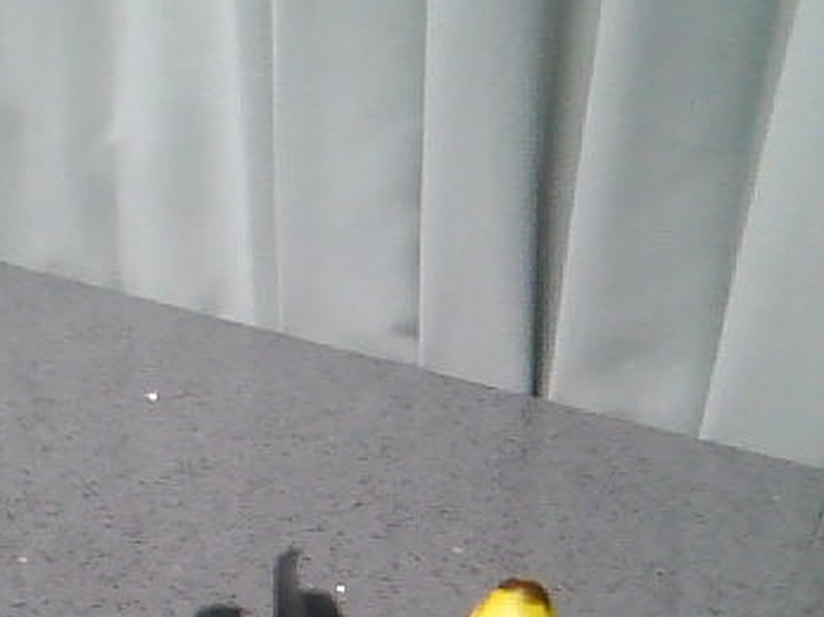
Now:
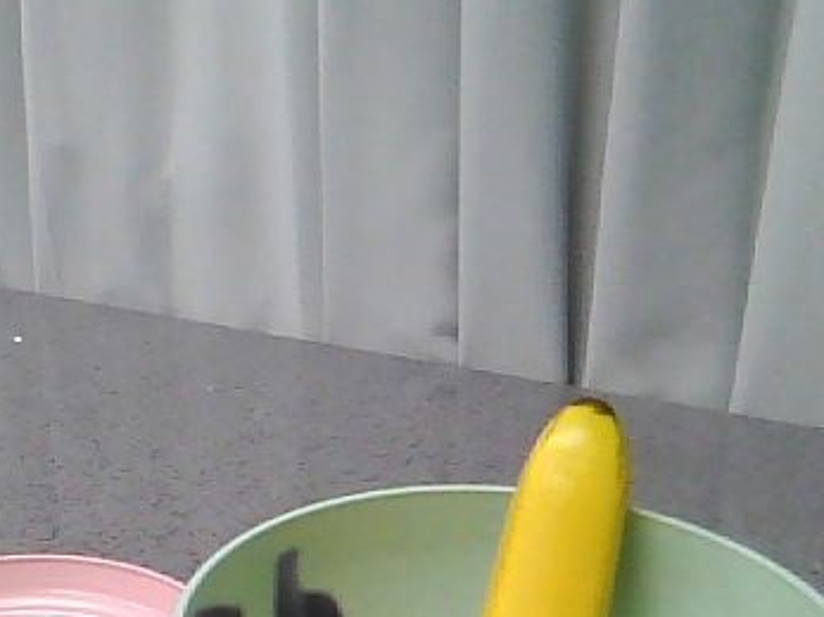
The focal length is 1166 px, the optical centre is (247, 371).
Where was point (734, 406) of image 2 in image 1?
[705, 430]
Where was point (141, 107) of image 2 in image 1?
[81, 69]
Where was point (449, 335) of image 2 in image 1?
[409, 334]
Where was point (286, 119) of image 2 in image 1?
[237, 95]
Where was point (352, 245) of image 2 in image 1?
[308, 233]
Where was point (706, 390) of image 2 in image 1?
[677, 408]
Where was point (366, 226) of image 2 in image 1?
[323, 215]
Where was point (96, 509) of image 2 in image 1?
[20, 567]
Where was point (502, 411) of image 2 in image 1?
[460, 431]
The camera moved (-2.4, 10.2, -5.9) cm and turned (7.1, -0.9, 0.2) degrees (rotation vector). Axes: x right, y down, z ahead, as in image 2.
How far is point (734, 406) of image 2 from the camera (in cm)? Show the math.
Same point in image 1: (705, 430)
Lens distortion: small
Without the rotation = (705, 430) rotated by (-7.1, 0.9, -0.2) degrees = (733, 576)
Shift in y = 576 - 406 = 170 px
Pixels from centre = 576 - 371 = 205 px
Depth = (focal length * move down - pixels from centre * move ahead) / shift = (1166 * 10.2 - 205 * (-5.9)) / 170 = (11893.2 - (-1209.5)) / 170 = 13102.7 / 170 = 77.1 cm
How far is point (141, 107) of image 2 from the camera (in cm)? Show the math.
Same point in image 1: (81, 69)
Lens distortion: small
Without the rotation = (81, 69) rotated by (-7.1, 0.9, -0.2) degrees = (103, 220)
Shift in y = 220 - 107 = 113 px
Pixels from centre = 220 - 371 = -151 px
Depth = (focal length * move down - pixels from centre * move ahead) / shift = (1166 * 10.2 - (-151) * (-5.9)) / 113 = (11893.2 - 890.9) / 113 = 11002.3 / 113 = 97.4 cm
